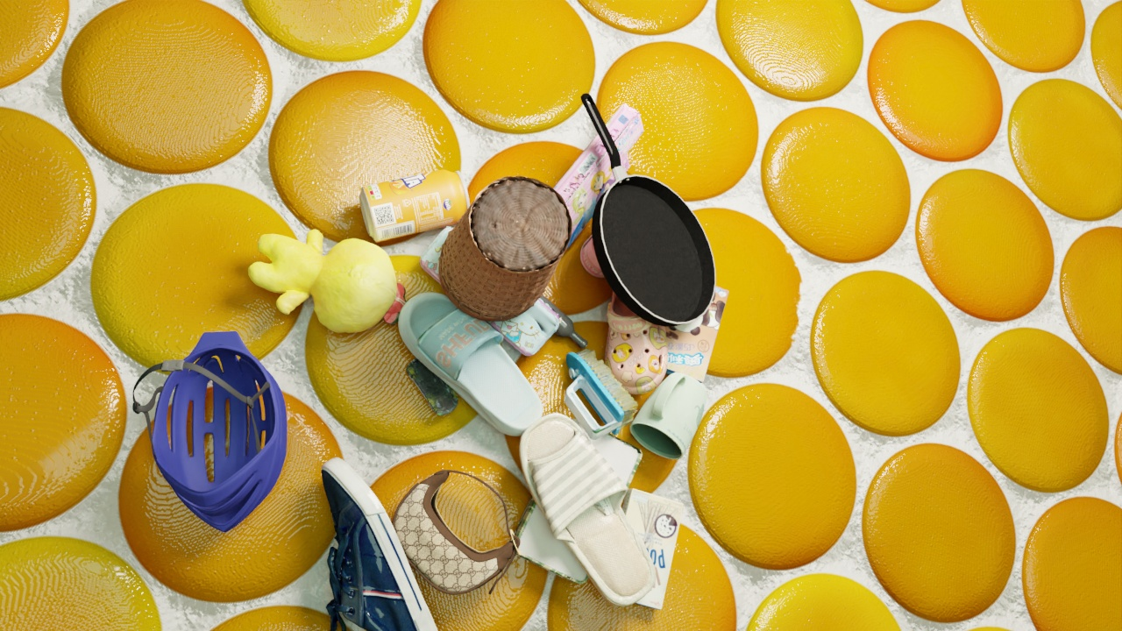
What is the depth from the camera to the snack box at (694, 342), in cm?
120.5
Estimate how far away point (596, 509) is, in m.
1.035
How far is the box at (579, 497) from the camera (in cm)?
111.1
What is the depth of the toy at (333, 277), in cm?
107.8
